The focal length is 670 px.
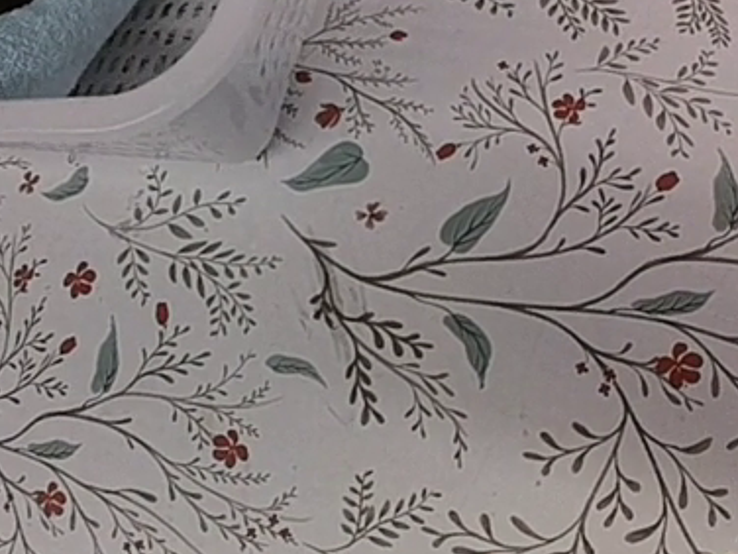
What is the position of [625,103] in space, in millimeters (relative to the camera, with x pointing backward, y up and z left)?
(-241, 68, -99)

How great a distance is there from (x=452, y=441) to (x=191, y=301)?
11.5cm

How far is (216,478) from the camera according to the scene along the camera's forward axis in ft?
0.773

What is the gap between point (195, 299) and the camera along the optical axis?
25.9 cm

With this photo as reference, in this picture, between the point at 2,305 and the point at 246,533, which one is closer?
the point at 246,533

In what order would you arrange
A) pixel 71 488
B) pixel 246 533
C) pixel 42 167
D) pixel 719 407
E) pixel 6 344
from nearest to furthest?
pixel 719 407 < pixel 246 533 < pixel 71 488 < pixel 6 344 < pixel 42 167

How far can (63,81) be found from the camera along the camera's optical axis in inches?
10.83

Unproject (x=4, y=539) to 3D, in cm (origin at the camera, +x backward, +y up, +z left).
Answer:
(-24.9, -11.4, 16.0)

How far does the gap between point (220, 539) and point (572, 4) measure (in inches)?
10.05

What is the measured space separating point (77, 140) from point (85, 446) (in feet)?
0.458

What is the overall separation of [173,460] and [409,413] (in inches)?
3.64

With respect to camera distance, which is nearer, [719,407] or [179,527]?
[719,407]

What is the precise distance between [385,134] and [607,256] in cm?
9.8

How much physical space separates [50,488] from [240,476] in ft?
0.298

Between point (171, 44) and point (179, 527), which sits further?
point (171, 44)

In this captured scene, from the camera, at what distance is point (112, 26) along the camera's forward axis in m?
0.285

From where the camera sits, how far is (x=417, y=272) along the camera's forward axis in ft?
0.790

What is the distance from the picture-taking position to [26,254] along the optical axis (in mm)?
288

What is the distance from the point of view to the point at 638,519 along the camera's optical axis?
0.650 ft

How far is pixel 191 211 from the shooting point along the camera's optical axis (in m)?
0.271

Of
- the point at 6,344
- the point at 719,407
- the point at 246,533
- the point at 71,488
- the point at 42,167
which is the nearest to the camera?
the point at 719,407

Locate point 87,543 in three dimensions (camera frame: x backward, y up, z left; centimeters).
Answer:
(-24.0, -10.7, 11.4)

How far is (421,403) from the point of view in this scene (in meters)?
0.227
